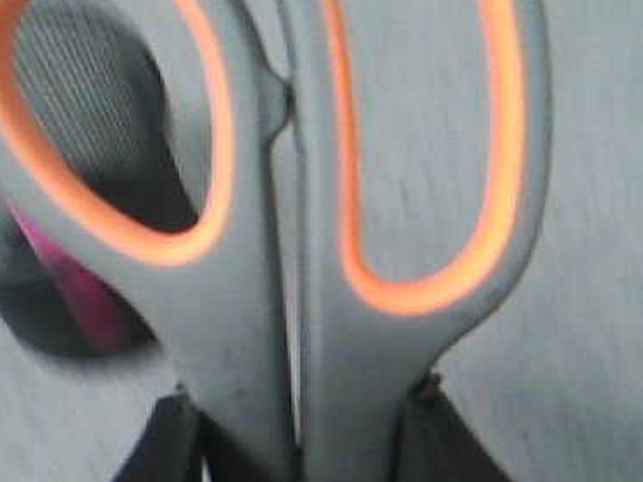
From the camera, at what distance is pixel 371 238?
0.330 metres

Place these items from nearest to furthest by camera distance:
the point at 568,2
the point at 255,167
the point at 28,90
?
the point at 255,167
the point at 28,90
the point at 568,2

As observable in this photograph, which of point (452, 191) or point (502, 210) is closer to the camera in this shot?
point (502, 210)

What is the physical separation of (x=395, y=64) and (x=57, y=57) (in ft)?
0.522

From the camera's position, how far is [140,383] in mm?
304

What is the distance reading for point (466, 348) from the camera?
30.8 cm

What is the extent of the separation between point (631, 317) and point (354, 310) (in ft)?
0.750

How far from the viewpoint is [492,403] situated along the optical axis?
0.299 m

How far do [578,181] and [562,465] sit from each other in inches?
4.43

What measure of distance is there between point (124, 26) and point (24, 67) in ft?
0.107

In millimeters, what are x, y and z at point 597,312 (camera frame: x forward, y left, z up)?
(313, -101, -26)

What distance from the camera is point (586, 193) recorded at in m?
0.335

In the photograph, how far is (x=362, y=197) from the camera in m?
0.338

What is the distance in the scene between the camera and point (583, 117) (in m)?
0.351

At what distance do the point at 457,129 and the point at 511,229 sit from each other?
0.797ft

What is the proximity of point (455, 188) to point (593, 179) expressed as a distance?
54 millimetres

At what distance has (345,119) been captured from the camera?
0.356ft

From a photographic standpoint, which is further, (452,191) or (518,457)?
(452,191)

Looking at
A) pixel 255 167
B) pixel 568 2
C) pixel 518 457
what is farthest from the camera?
pixel 568 2

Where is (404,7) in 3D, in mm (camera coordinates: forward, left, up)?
(379, -37, 105)

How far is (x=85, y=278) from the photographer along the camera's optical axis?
243 millimetres

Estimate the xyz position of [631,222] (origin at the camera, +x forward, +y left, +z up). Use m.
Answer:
(0.329, -0.119, 0.007)

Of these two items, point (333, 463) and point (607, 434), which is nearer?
point (333, 463)
